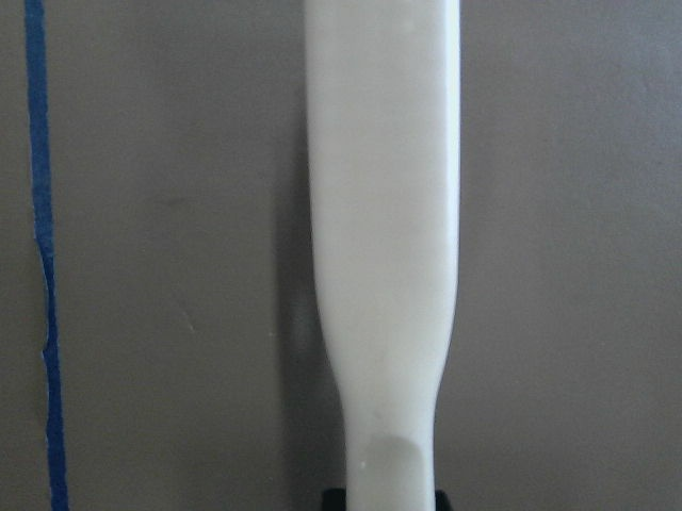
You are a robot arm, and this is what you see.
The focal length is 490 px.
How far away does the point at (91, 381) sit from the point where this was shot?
Approx. 282 mm.

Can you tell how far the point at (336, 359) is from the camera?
Approx. 153 mm.

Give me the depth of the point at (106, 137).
Approx. 261 mm.

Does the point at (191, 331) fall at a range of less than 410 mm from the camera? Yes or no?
Yes.

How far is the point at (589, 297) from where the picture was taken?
Approx. 297 mm.

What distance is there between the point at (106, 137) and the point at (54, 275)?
Approx. 81 mm.

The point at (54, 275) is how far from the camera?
Approx. 271 mm.

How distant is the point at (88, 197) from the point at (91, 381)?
Approx. 105 mm.

